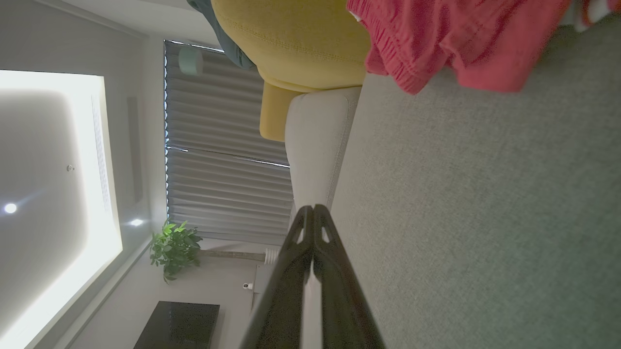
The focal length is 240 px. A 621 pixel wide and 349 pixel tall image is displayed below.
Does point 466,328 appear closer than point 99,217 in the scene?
Yes

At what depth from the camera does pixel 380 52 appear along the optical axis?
0.523 feet

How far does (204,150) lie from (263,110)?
1518mm

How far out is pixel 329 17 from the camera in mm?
434

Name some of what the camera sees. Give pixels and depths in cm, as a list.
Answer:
- garment (451,39): 12.0 cm

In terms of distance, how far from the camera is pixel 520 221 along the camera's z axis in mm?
115

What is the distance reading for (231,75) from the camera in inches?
130.57

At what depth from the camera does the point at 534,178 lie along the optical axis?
0.365 feet

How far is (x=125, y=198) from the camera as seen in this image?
3.219 m

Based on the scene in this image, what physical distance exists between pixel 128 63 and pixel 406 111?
3.842 meters

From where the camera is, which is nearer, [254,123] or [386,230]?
[386,230]

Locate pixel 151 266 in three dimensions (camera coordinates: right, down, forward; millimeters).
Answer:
(-2226, 1009, 3296)

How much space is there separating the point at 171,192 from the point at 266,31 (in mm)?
4028

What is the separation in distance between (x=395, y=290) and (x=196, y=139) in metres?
3.932

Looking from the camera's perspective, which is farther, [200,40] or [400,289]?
[200,40]

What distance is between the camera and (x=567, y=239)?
0.097 meters

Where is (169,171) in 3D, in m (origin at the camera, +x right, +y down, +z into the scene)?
(-2.213, -0.358, 3.705)

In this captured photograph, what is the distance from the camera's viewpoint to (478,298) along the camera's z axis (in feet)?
0.434
